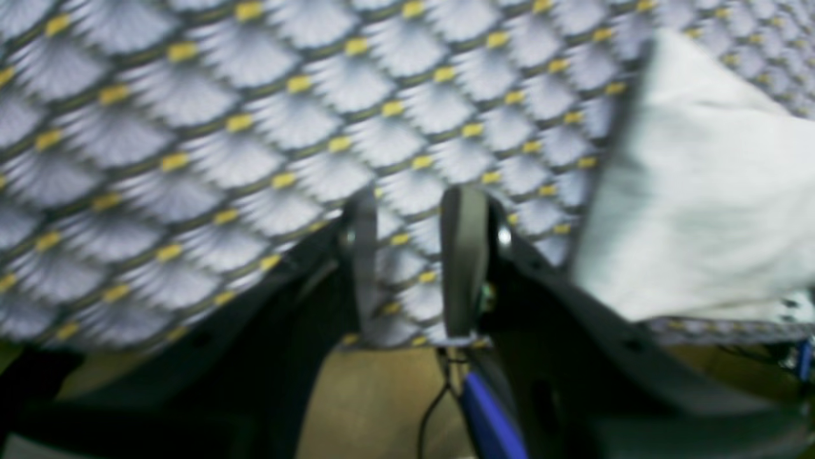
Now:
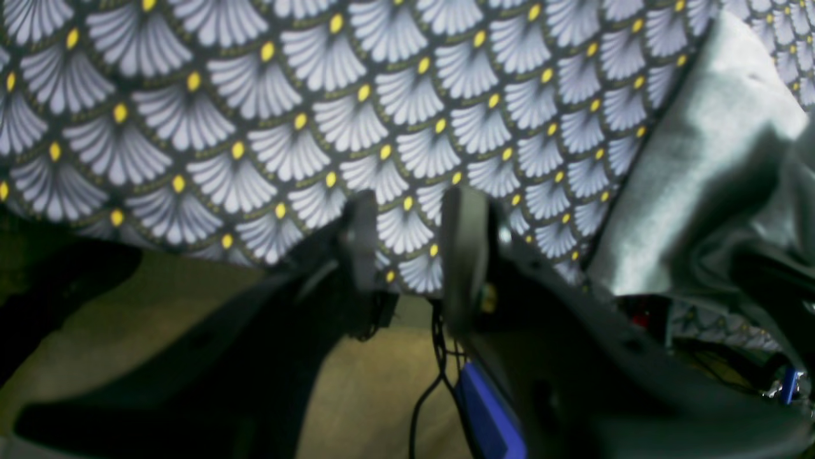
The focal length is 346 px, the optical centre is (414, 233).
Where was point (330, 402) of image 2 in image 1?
[352, 407]
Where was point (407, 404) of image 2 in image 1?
[427, 401]
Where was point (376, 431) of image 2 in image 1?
[400, 430]
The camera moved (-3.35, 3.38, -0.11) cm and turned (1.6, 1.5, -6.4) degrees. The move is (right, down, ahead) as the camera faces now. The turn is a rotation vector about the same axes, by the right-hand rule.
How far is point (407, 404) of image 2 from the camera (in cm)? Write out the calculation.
Match in image 1: (427, 401)
Lens distortion: small
Corrected for the turn = (427, 401) rotated by (-1.6, -1.5, 6.4) degrees = (398, 413)
Parallax in x = 398 − 407 = -9 px, too small to triangulate
Depth ≈ 132.3 cm
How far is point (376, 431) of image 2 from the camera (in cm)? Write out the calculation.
Match in image 1: (400, 430)
Lens distortion: small
Corrected for the turn = (400, 430) rotated by (-1.6, -1.5, 6.4) degrees = (368, 440)
Parallax in y = 440 − 431 = 9 px, too small to triangulate
Depth ≈ 132.6 cm
